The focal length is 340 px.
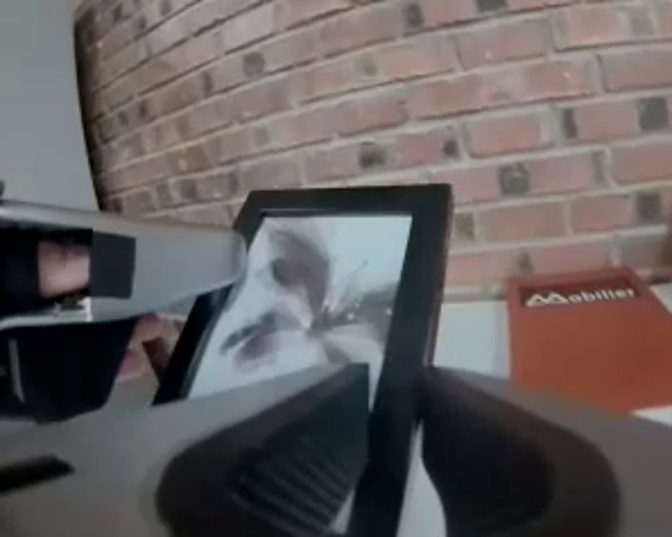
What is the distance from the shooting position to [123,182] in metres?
0.71

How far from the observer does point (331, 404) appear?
0.10 metres

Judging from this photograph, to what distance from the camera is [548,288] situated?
363mm

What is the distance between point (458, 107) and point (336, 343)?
0.36 metres

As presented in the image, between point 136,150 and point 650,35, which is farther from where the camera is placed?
point 136,150

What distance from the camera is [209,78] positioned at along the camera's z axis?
1.691 feet

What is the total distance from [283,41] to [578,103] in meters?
0.42

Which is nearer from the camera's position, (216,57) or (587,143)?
(587,143)

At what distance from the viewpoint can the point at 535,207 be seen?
0.38 m

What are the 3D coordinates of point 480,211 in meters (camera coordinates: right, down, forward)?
(0.188, -0.071, 0.414)

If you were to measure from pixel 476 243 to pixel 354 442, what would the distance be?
0.38m

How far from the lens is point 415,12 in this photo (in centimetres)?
34.9

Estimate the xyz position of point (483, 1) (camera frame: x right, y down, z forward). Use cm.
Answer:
(16.9, -32.2, 30.9)

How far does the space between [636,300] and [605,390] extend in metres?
0.15

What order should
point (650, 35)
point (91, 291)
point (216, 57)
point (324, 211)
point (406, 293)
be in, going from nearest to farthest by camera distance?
1. point (91, 291)
2. point (406, 293)
3. point (324, 211)
4. point (650, 35)
5. point (216, 57)

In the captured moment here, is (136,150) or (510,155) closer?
(510,155)

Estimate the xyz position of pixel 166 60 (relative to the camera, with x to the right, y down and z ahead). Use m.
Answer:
(-0.328, -0.364, 0.541)

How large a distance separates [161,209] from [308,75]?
1.372ft

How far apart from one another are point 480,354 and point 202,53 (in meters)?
0.62

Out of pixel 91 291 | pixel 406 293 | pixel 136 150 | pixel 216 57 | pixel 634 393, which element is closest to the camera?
pixel 91 291

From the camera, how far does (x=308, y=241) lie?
5.99 inches

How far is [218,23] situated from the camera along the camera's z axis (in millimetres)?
471

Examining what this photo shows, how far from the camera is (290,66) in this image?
1.473 feet
